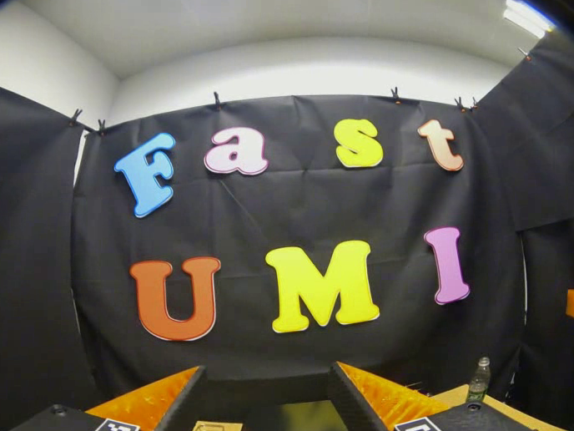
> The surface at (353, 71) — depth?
about 153.4 centimeters
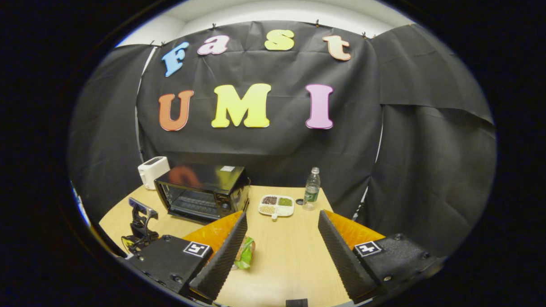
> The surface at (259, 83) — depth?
about 74.6 centimeters
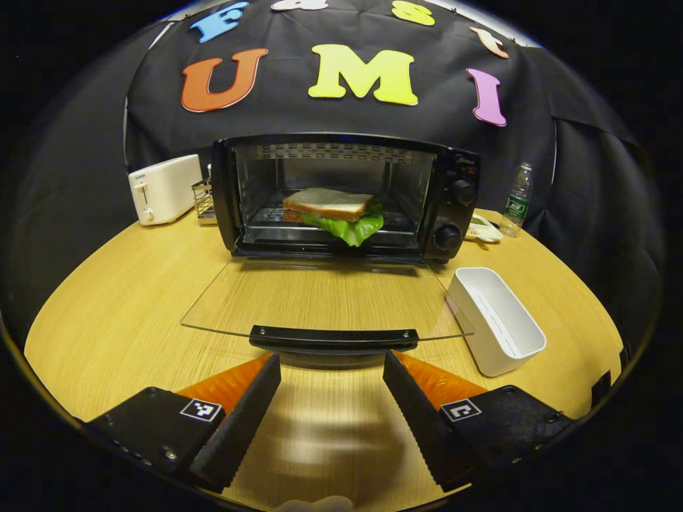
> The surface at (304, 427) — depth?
about 12.3 centimeters
